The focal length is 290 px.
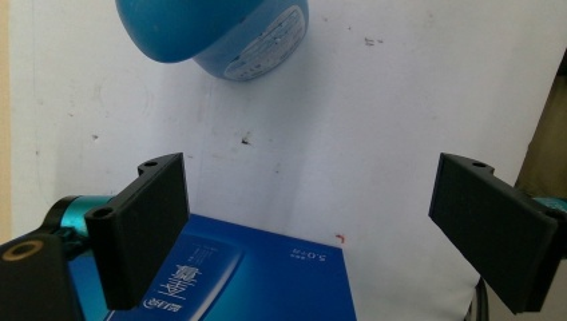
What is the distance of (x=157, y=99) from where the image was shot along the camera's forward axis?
27.8cm

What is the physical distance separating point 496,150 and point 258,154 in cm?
21.9

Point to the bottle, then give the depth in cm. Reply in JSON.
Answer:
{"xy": [215, 32], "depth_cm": 11.8}

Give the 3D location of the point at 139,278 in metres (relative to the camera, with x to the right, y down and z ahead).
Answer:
(-0.036, 0.030, 0.073)

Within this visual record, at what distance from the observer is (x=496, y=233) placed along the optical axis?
0.246 ft

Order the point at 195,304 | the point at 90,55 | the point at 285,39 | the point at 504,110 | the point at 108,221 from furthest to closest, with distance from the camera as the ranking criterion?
the point at 90,55 > the point at 504,110 > the point at 285,39 > the point at 195,304 > the point at 108,221

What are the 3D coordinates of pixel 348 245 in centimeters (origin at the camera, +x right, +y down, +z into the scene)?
(6.6, 8.6, 28.9)

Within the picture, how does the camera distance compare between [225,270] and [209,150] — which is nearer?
[225,270]

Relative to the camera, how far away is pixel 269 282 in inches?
8.44

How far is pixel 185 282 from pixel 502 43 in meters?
0.32

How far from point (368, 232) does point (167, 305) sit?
0.627 ft

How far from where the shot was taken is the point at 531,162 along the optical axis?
1.035 ft

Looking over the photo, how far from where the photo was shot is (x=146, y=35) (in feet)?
0.38

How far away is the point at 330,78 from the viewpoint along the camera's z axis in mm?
262

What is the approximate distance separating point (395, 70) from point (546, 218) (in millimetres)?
220

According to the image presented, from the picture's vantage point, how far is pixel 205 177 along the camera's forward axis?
288mm

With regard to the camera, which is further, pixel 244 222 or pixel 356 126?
pixel 244 222

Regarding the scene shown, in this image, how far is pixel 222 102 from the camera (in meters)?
0.27
